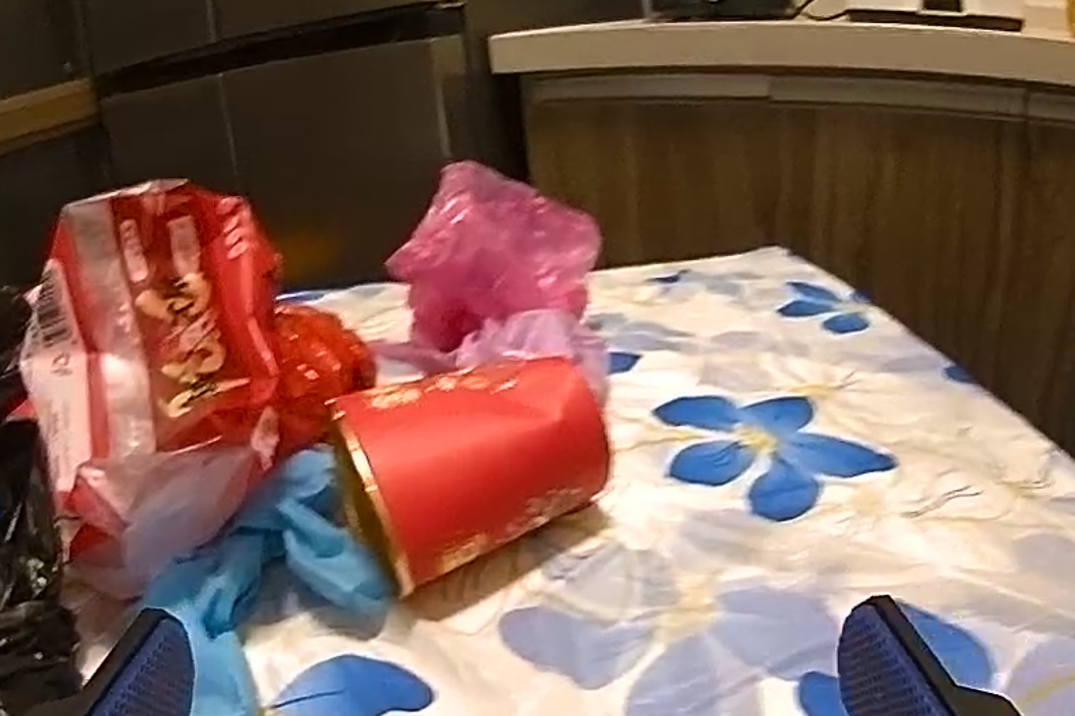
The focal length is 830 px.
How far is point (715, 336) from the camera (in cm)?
46.6
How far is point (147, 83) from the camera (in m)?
1.149
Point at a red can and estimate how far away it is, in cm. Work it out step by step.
Position in the image: (453, 466)
Opposite edges: (431, 376), (512, 541)
Apparent size = sqrt((512 - 431)^2 + (541 - 376)^2) = 184 px
True size ≈ 6.1 cm
Depth = focal length * true size / apparent size = 830 * 6.1 / 184 = 27.5 cm
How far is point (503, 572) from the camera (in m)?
0.273
